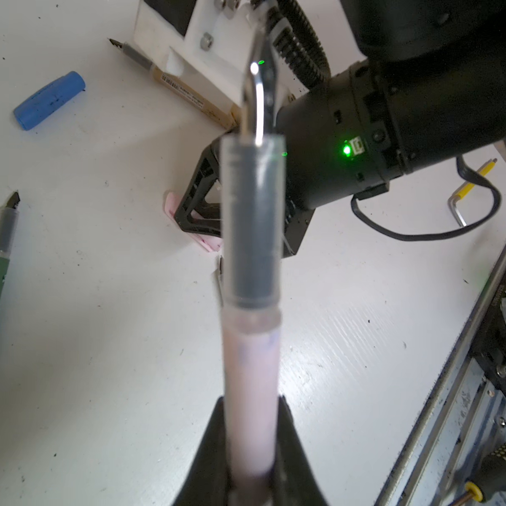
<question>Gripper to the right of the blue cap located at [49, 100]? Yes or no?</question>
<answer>Yes.</answer>
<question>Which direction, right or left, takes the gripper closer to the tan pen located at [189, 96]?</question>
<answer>Left.</answer>
